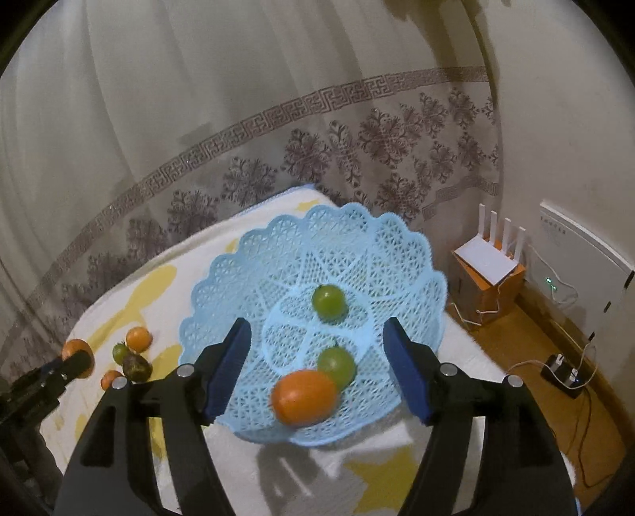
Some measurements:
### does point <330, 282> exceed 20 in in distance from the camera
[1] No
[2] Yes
1

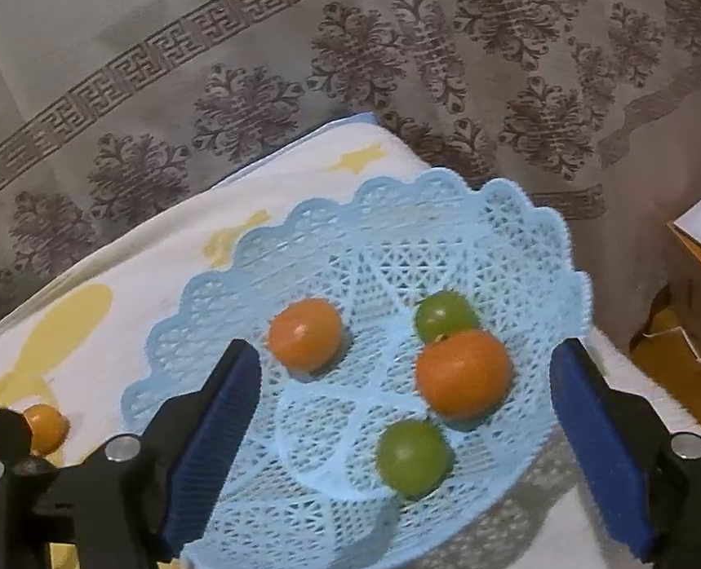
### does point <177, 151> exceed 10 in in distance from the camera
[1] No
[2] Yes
2

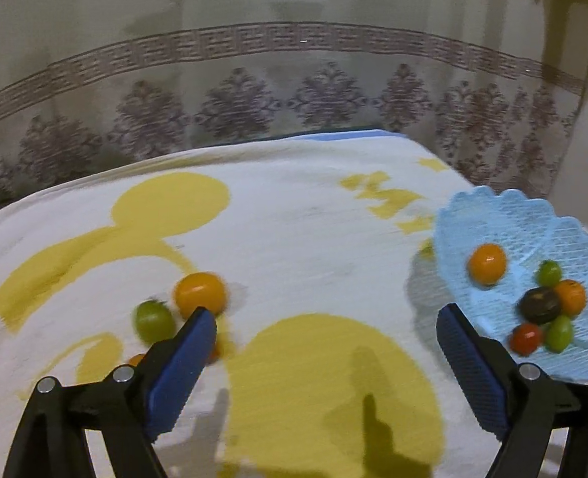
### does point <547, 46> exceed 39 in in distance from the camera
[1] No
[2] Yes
1

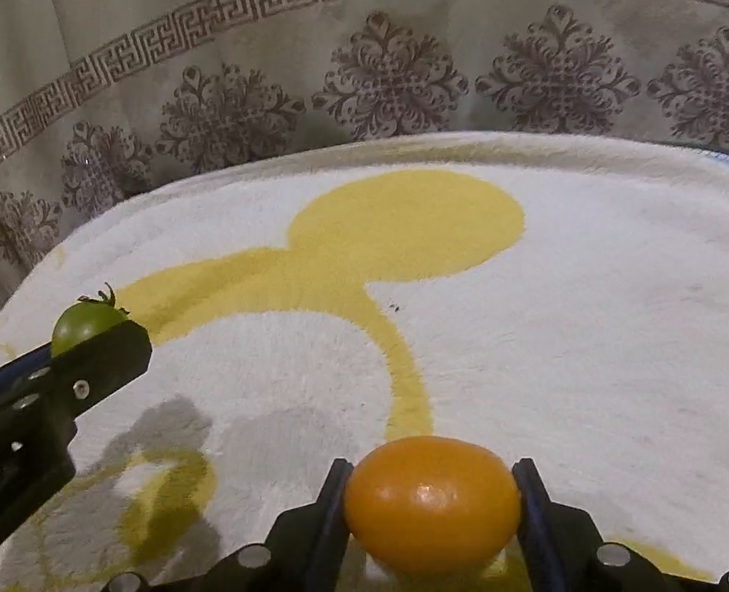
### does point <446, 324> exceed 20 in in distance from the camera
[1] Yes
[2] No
2

